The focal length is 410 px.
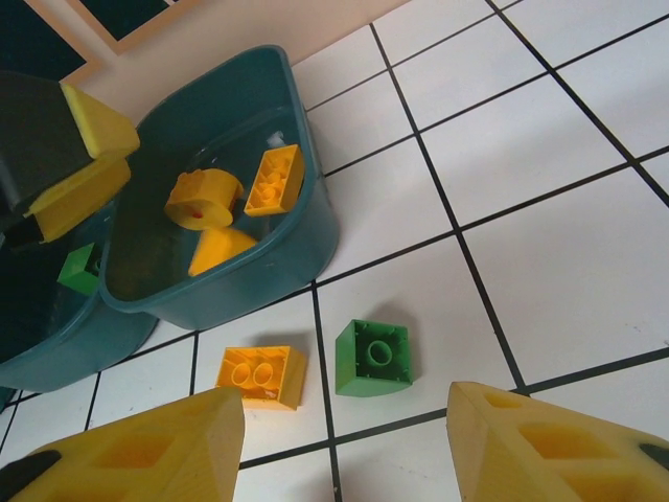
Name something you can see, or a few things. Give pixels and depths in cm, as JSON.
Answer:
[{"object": "orange lego", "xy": [262, 378], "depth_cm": 23.8}]

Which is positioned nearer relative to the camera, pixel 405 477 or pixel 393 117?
pixel 405 477

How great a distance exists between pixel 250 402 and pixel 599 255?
199 millimetres

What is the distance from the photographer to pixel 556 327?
0.198 metres

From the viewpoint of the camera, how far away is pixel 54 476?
5.8 centimetres

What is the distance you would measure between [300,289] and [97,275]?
0.211 meters

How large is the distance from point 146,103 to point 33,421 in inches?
13.47

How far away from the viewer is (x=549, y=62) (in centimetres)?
29.1

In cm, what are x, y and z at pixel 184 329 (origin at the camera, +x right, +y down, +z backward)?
(-11.4, 5.7, -31.5)

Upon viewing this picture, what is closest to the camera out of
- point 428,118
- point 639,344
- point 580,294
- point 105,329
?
point 639,344

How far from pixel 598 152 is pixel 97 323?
0.335m

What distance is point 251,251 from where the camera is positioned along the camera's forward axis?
226mm

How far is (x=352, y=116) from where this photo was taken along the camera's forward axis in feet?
1.185

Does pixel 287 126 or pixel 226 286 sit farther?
pixel 287 126

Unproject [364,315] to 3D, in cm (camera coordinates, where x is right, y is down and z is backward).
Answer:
(1.8, 3.6, -25.0)

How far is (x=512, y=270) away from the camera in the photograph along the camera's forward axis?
0.223 meters

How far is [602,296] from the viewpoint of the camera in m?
0.196

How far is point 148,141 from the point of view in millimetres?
382
